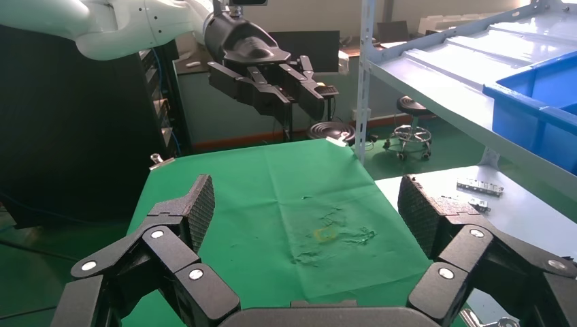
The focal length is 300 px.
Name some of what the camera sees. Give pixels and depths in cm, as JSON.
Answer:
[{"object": "cloth", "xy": [271, 198], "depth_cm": 70.8}]

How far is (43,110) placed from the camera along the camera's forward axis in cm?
148.3

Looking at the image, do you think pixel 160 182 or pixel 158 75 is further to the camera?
pixel 158 75

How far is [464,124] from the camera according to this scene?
41.2 centimetres

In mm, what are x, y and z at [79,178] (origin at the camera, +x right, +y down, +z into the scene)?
(-1219, 69, 1698)

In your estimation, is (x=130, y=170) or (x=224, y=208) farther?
(x=130, y=170)

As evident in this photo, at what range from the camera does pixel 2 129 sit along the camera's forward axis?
149.2 cm

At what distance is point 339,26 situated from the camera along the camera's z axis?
2.432m

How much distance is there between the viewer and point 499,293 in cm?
9.5

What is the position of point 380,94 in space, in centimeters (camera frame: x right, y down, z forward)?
(79.3, -63.7, 260.5)

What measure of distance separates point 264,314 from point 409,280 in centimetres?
51.4

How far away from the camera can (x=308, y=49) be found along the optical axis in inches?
80.41

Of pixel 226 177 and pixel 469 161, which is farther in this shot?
pixel 469 161

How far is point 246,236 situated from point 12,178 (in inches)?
69.82

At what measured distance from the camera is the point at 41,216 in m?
1.768

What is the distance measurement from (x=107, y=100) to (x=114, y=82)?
105 millimetres

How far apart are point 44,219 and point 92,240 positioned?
309 millimetres

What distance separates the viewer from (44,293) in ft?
4.901
